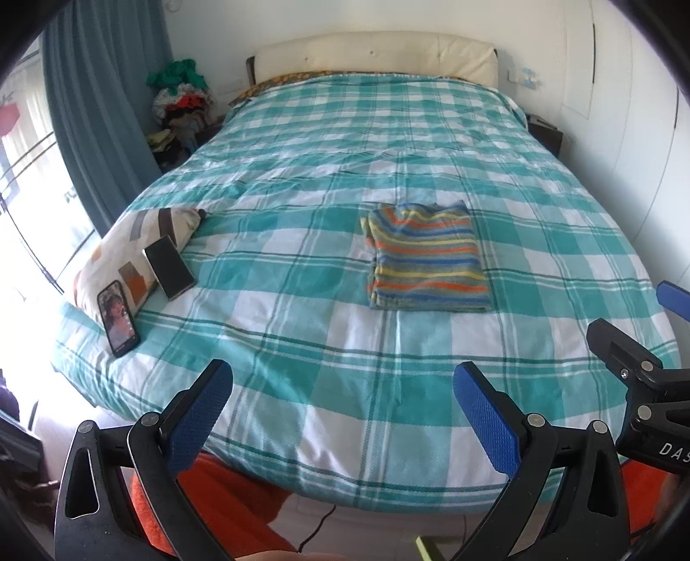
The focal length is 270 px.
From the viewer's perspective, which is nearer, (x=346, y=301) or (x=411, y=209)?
(x=346, y=301)

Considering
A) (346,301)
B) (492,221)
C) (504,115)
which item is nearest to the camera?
(346,301)

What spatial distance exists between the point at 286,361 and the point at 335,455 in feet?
0.47

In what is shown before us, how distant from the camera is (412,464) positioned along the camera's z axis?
9.48 inches

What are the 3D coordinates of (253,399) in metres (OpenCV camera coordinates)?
(-0.112, 0.145, 0.305)

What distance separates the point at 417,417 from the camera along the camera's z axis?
279mm

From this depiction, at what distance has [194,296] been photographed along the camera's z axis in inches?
18.12

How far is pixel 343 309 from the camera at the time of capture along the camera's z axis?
1.307 feet

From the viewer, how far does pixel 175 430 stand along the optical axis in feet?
0.20

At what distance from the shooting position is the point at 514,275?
39.3cm

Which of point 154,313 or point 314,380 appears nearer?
point 314,380

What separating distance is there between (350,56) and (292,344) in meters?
1.71

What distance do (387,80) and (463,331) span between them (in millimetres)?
1517

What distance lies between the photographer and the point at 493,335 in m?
0.33

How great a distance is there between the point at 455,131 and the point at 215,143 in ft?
3.95

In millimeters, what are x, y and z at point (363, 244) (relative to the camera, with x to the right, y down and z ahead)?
(42, -78, 494)

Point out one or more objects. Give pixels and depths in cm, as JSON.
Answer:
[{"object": "patterned pillow", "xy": [129, 242], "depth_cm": 50.8}, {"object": "teal checked bedspread", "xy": [301, 327], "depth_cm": 38.3}, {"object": "striped garment", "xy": [426, 258], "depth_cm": 44.2}]

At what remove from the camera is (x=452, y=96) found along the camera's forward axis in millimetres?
1095
